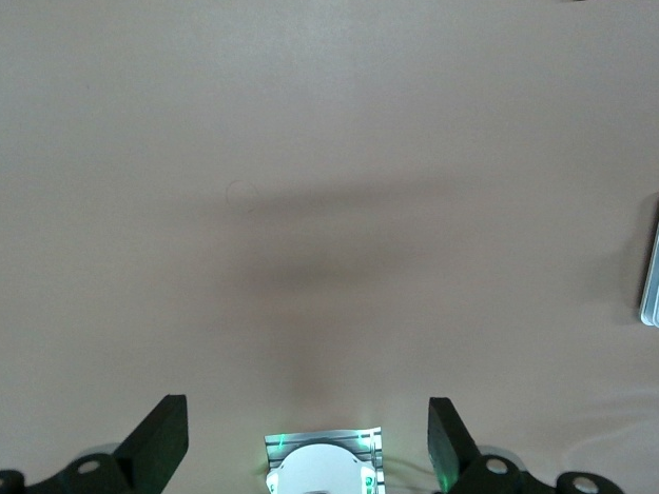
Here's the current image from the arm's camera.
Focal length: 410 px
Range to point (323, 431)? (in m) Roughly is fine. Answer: 0.68 metres
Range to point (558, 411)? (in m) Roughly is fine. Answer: 0.67 metres
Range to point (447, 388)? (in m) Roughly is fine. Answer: 0.65 metres
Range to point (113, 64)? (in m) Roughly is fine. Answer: 0.48 metres
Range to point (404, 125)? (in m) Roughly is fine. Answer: 0.51 metres
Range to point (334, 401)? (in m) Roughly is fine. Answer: 0.66 metres
